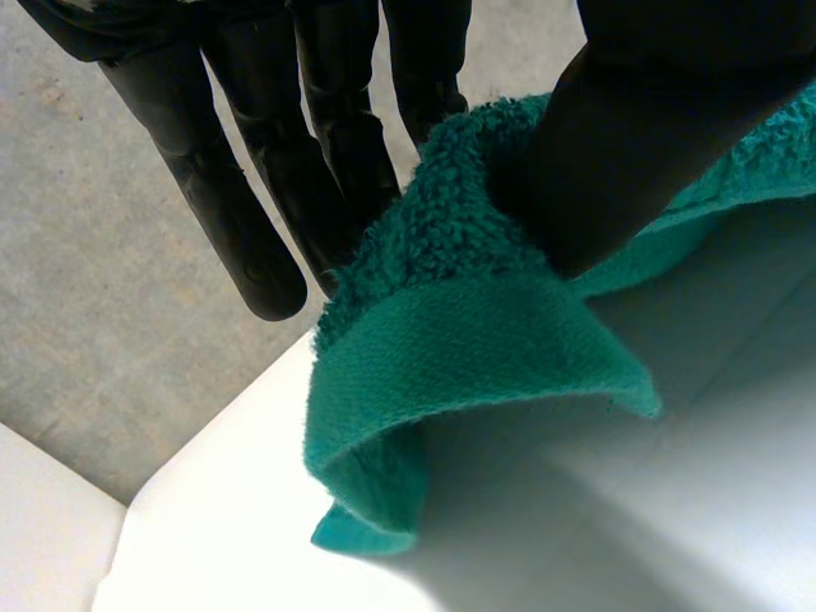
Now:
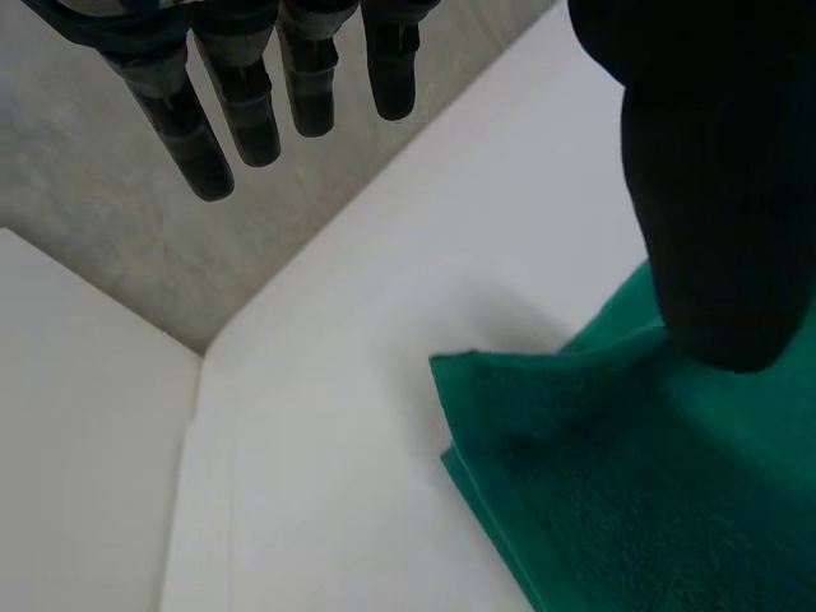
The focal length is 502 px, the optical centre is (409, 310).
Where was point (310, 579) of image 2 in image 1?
out of view
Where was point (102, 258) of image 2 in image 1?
[36, 409]
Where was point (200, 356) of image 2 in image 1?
[125, 506]
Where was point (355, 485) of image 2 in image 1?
out of view
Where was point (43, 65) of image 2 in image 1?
[10, 241]
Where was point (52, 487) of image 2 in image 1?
out of view
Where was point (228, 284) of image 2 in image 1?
[161, 433]
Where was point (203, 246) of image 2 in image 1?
[139, 396]
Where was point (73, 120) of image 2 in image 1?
[28, 286]
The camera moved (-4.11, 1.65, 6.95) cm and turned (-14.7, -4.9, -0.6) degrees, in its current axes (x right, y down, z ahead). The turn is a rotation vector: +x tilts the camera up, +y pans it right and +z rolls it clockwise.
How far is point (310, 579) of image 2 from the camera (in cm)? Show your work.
Same point in image 1: out of view, so can't triangulate
Depth ≈ 26.8 cm
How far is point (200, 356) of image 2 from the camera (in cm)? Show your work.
Same point in image 1: (125, 506)
Lens distortion: small
Without the rotation = (125, 506) rotated by (14.7, 4.9, 0.6) degrees = (193, 361)
Shift in x = 193 − 200 = -7 px, too small to triangulate
Depth ≈ 67.7 cm
